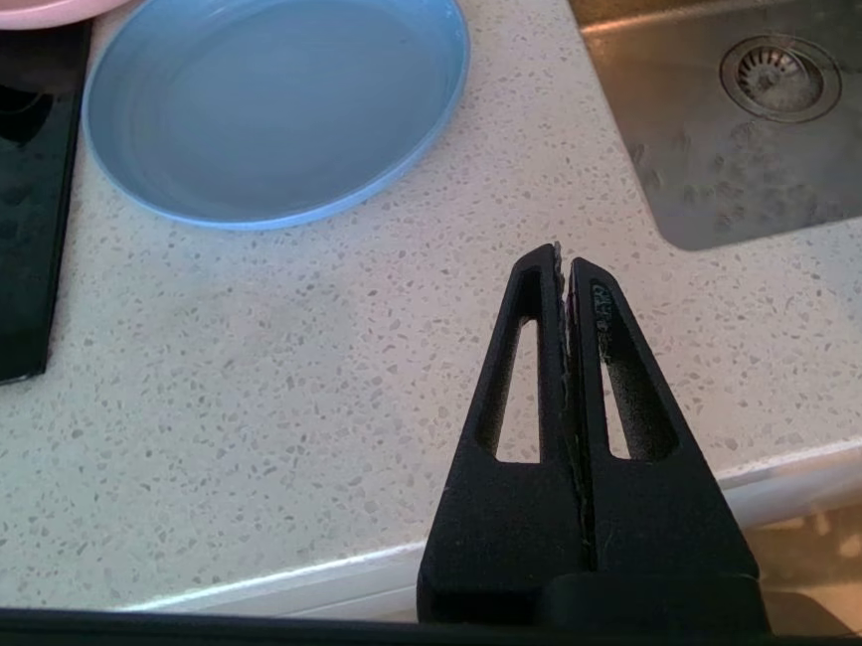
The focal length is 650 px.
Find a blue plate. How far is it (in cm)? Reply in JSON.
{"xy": [278, 76], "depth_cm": 37.8}
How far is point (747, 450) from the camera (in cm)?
25.5
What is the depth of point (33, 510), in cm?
26.3
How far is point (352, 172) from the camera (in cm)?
33.5
